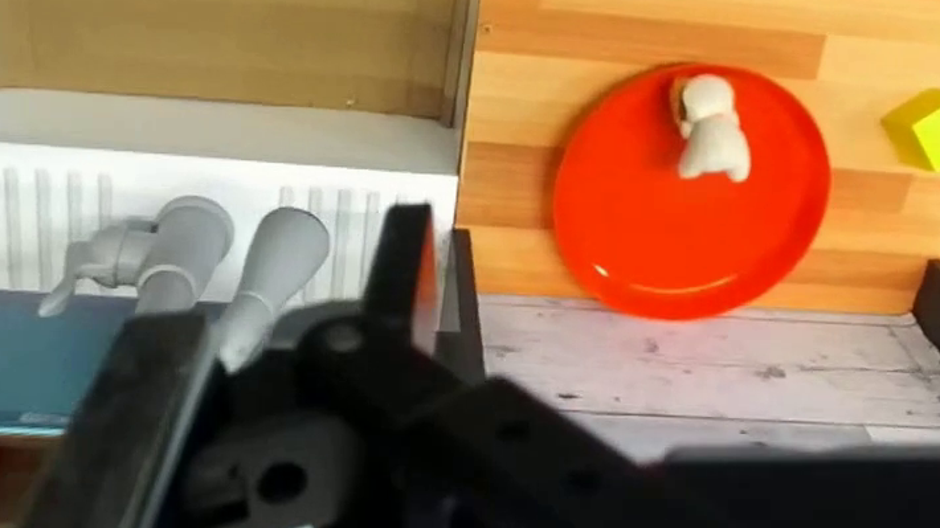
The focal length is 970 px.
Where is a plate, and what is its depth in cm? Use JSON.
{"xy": [678, 240], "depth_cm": 65.5}
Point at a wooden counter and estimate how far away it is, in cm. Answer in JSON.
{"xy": [883, 31], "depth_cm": 65.0}
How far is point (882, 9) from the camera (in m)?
0.645
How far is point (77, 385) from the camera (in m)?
0.547
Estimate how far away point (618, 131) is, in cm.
63.2
